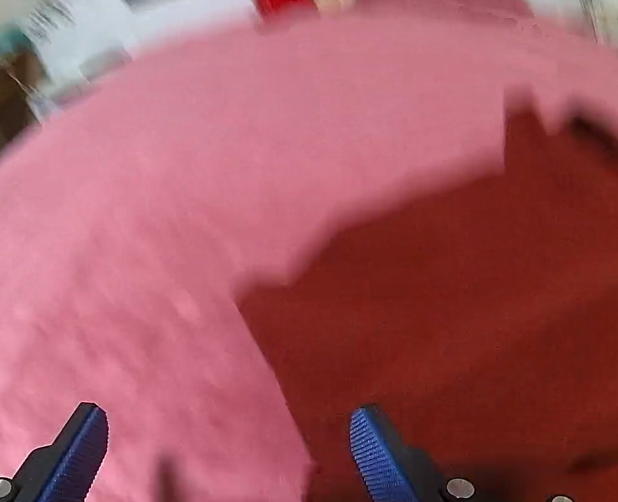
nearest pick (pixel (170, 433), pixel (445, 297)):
pixel (170, 433)
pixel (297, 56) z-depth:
60.0 centimetres
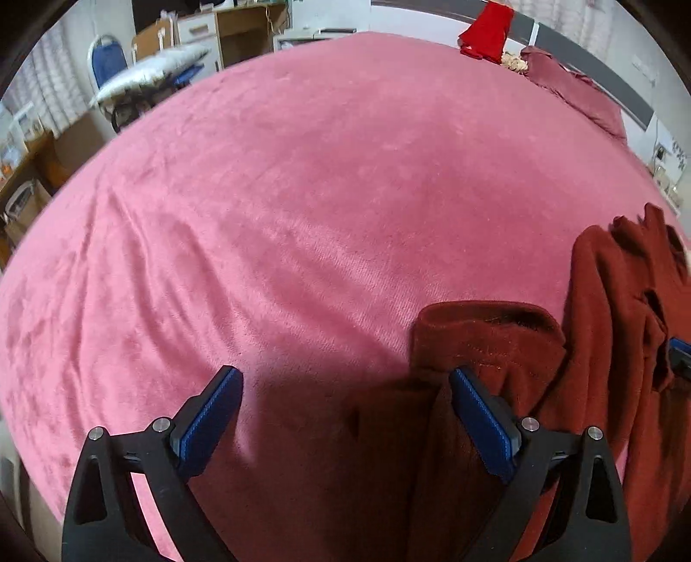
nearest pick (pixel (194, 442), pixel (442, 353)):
pixel (194, 442)
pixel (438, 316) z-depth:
12.5 centimetres
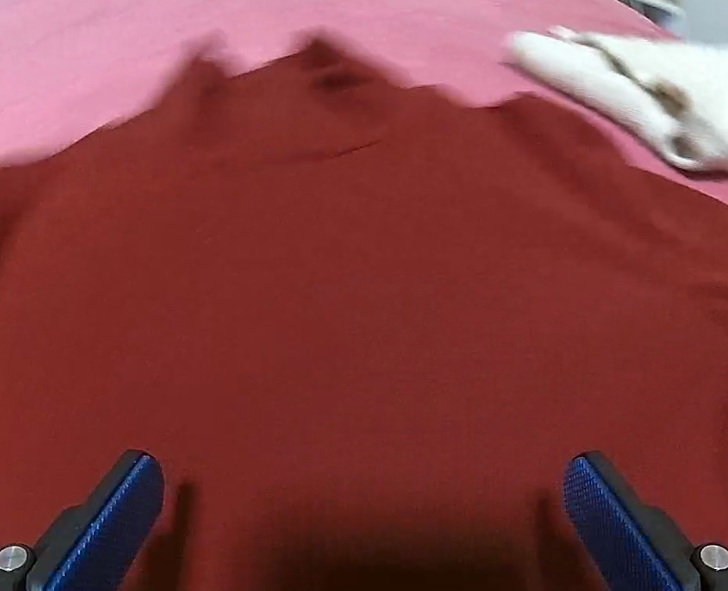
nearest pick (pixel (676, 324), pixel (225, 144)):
pixel (676, 324)
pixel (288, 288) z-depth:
18.4 centimetres
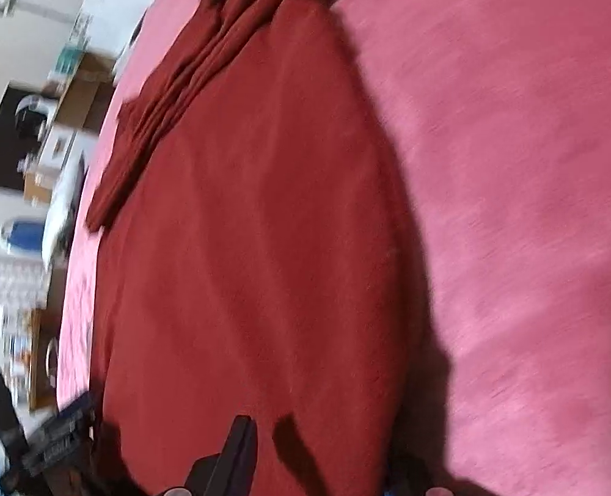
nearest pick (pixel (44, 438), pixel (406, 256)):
pixel (406, 256)
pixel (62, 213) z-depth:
130.0 centimetres
